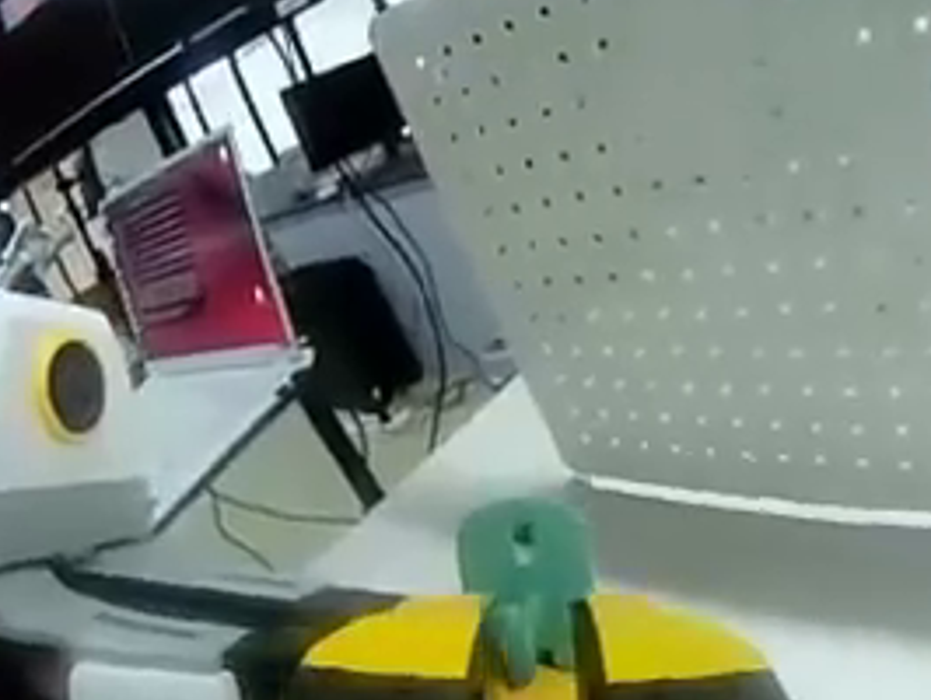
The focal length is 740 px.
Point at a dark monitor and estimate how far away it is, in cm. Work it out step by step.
Position in the image: (344, 110)
Endpoints: (328, 70), (359, 152)
Size in the image = sqrt((359 - 328)^2 + (152 - 70)^2) = 88 px
Actual size: about 35.1 cm
Depth = focal length * actual size / size in the image = 740 * 35.1 / 88 = 295.2 cm
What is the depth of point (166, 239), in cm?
79.3
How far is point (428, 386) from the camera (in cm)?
287.5
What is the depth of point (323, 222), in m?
2.888
